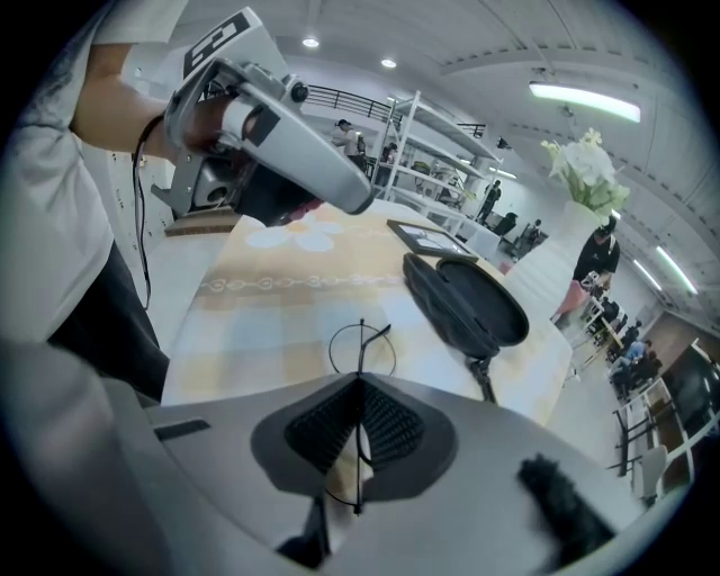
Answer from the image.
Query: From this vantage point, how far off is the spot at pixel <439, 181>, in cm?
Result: 219.7 centimeters
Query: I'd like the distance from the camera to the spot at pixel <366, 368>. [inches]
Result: 5.1 inches
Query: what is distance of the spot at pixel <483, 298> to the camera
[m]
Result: 0.214 meters
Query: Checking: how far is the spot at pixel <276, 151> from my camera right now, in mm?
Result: 71 millimeters
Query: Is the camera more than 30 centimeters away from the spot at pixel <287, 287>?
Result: nope
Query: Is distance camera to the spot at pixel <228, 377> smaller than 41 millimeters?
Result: nope
